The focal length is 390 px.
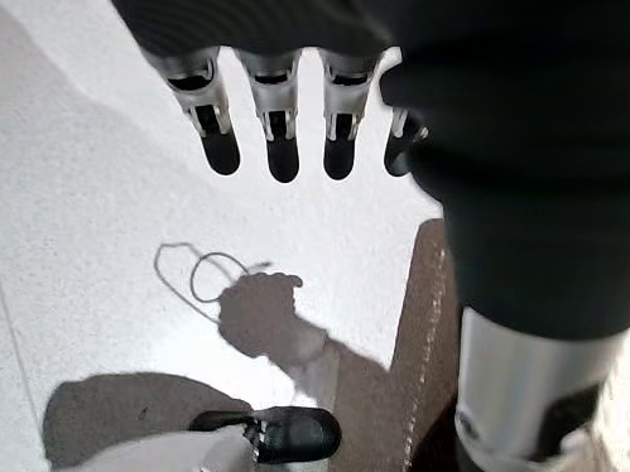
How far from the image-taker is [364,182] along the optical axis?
2.126ft

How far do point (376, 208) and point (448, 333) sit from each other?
219 millimetres

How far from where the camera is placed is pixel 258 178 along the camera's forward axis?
0.62m

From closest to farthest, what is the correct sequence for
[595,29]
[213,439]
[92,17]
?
[595,29], [213,439], [92,17]

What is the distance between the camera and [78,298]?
1.669ft

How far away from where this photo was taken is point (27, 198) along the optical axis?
540 millimetres

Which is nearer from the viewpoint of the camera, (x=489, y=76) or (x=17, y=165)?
(x=489, y=76)

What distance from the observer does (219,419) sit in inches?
18.60

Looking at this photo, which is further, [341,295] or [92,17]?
[92,17]

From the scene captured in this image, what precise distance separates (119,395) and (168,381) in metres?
0.06

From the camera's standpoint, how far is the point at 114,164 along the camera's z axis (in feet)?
1.91

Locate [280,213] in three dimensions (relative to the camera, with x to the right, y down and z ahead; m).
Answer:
(-0.052, -0.033, 0.606)

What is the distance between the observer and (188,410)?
1.607 feet

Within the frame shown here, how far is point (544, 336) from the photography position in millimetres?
69

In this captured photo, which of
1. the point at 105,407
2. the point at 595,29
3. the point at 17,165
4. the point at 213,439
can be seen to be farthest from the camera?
the point at 17,165

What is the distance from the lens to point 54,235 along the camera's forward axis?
531 millimetres

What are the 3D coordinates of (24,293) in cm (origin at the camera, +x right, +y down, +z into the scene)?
(-38.4, 7.5, 49.7)

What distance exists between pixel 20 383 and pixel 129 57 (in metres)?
0.50

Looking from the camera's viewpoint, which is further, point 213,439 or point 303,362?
point 303,362

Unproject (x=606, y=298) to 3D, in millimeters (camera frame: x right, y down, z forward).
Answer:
(45, 10, 64)

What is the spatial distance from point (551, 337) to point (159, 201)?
57.7 cm

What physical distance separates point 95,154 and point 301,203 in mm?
311

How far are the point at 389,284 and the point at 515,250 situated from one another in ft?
1.79
